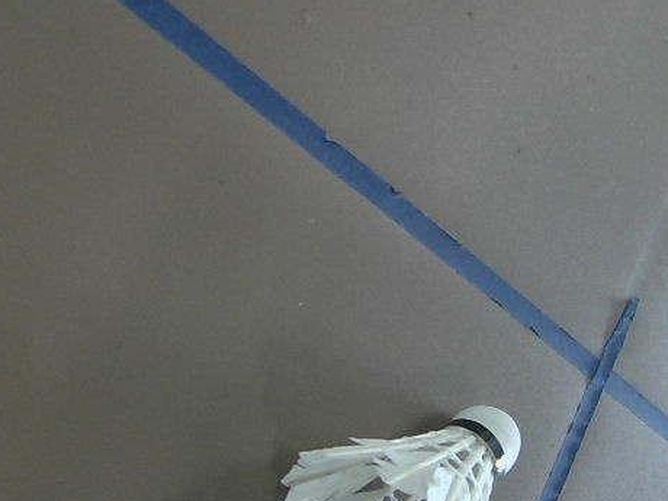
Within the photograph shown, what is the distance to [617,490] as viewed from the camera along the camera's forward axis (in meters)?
0.305

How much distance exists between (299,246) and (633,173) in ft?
0.577

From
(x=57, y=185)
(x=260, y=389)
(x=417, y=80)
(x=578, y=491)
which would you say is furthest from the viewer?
(x=578, y=491)

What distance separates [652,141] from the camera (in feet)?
1.057

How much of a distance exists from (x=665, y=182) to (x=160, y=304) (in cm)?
24.8

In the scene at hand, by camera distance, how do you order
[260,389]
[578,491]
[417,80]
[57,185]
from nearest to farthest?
1. [57,185]
2. [260,389]
3. [417,80]
4. [578,491]

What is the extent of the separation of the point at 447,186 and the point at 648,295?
128 mm

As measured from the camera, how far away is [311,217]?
9.18 inches

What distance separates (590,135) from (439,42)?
0.088m

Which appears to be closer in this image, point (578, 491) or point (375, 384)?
point (375, 384)

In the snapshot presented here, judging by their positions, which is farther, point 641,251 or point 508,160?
point 641,251

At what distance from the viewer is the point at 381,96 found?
248mm

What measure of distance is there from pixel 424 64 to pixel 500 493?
0.563 feet

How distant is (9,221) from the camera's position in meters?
0.189

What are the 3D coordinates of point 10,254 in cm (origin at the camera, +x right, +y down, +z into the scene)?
(-8.8, 0.1, 18.8)

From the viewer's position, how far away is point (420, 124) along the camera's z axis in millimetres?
257

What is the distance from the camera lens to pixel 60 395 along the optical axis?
0.632 feet

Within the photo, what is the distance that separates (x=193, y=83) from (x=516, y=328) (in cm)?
15.7

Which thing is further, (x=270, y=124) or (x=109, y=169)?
(x=270, y=124)

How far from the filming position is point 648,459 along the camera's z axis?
31.6 centimetres

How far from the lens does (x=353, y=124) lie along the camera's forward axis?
0.796ft

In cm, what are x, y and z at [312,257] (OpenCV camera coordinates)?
(-0.7, 0.3, 23.3)

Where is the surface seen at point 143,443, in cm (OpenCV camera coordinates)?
(-5.7, 5.8, 20.3)
